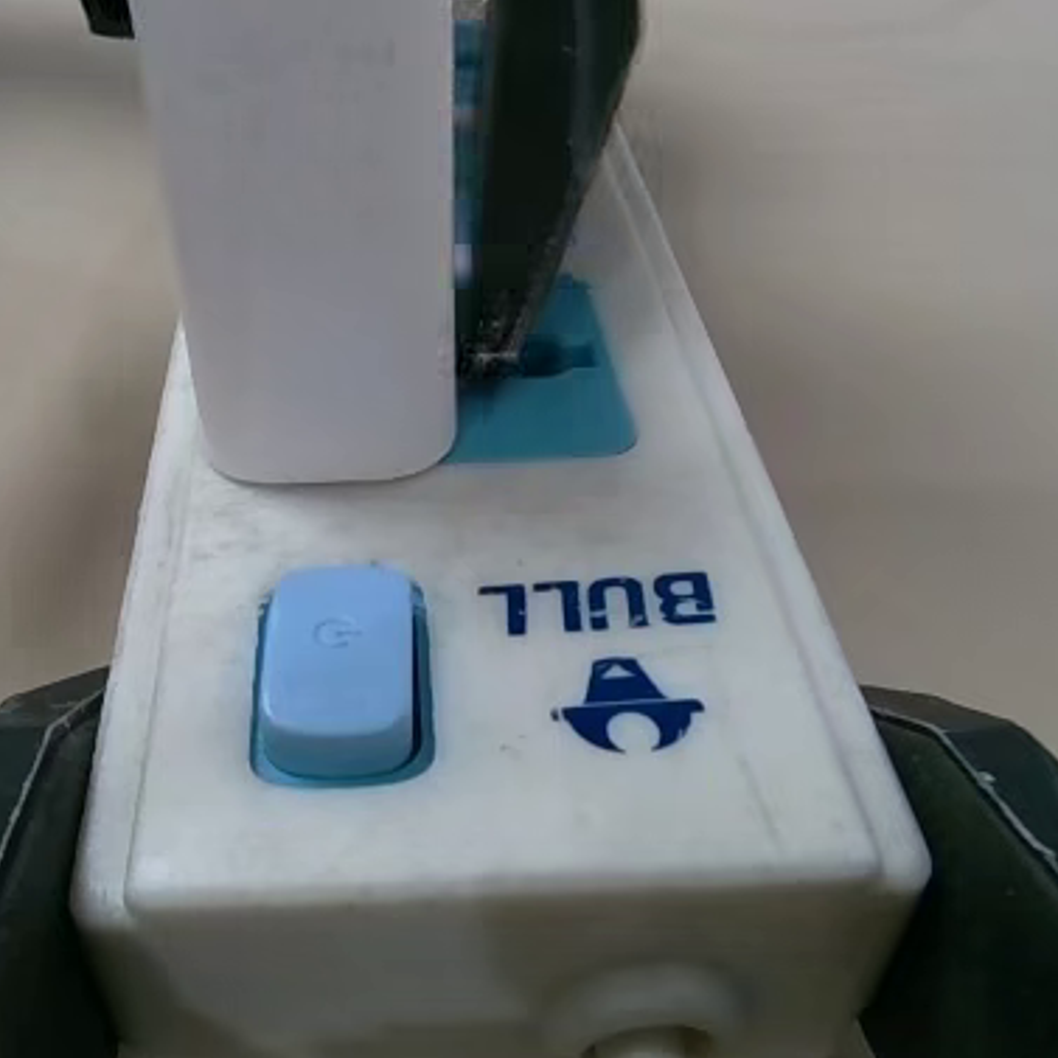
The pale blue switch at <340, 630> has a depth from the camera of 3 inches.
